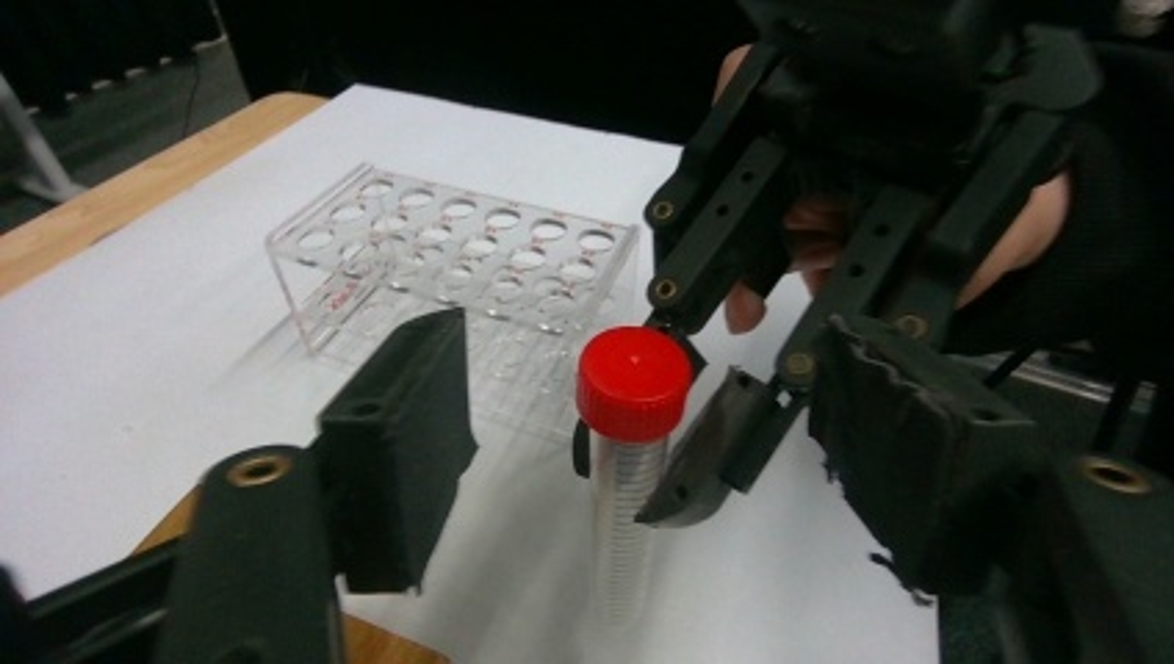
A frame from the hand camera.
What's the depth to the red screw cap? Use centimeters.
Estimated at 11.1 cm.
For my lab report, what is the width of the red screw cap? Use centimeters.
My estimate is 2.0 cm.
